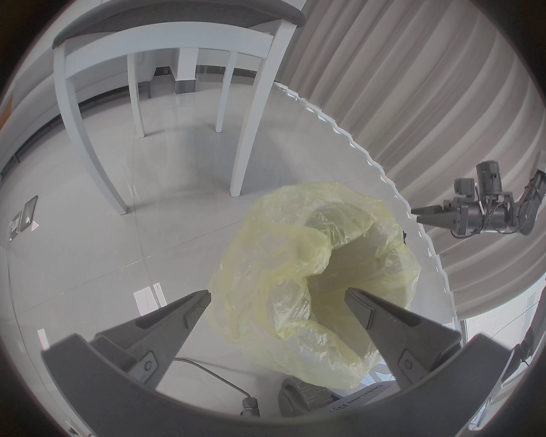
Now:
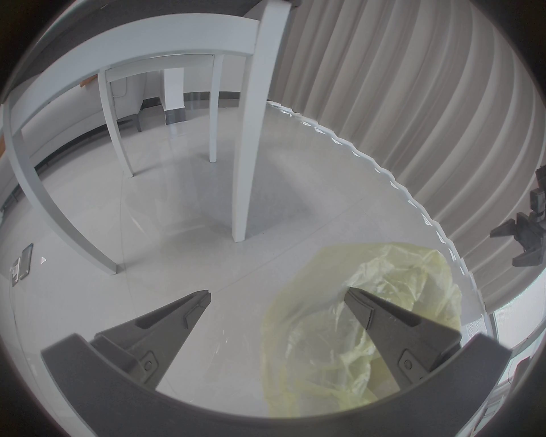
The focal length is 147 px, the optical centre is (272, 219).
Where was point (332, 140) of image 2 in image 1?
[332, 129]
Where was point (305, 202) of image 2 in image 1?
[295, 175]
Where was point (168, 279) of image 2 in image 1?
[172, 219]
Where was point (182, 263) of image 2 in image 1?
[185, 208]
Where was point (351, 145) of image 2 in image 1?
[349, 136]
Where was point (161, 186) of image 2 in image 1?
[170, 147]
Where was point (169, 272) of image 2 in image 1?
[173, 214]
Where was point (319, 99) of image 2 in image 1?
[326, 88]
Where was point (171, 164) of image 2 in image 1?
[180, 129]
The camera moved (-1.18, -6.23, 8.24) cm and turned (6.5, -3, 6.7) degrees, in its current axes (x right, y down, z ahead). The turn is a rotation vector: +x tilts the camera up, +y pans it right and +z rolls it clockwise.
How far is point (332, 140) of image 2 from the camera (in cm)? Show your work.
In image 1: (332, 129)
Lens distortion: too large to triangulate
Estimated depth ≈ 113.7 cm
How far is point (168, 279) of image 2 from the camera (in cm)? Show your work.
In image 1: (172, 219)
Lens distortion: too large to triangulate
Estimated depth ≈ 26.9 cm
